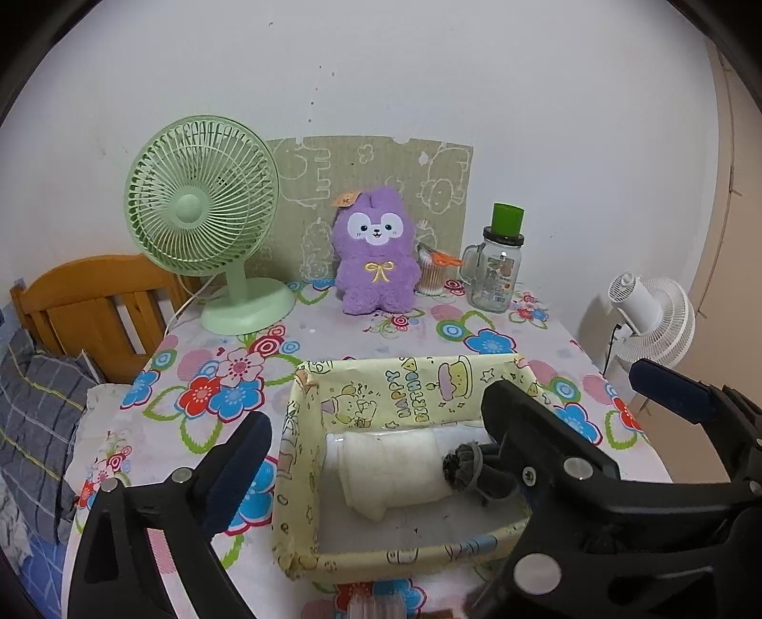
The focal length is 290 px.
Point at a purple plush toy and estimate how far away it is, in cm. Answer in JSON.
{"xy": [374, 257], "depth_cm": 44.4}
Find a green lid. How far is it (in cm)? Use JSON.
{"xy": [508, 220], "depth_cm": 41.4}
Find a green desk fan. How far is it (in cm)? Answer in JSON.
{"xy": [200, 224], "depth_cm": 27.8}
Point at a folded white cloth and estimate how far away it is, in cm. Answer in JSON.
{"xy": [391, 467], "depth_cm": 21.8}
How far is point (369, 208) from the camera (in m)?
0.465
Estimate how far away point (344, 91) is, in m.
0.378
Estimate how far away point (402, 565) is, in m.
0.108
